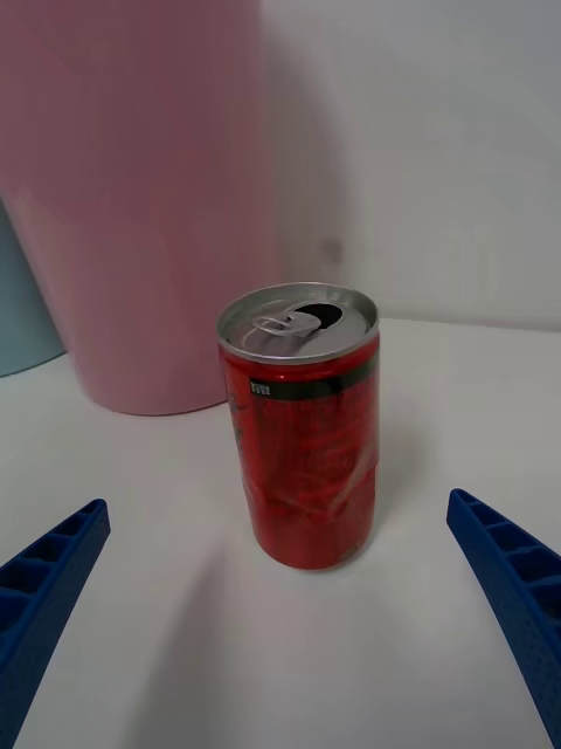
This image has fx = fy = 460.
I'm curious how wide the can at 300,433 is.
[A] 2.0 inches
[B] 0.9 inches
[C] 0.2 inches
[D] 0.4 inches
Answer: [A] 2.0 inches
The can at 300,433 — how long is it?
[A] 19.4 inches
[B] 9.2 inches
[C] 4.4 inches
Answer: [C] 4.4 inches
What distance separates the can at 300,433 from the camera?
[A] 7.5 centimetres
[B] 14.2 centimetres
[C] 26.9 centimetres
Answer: [B] 14.2 centimetres
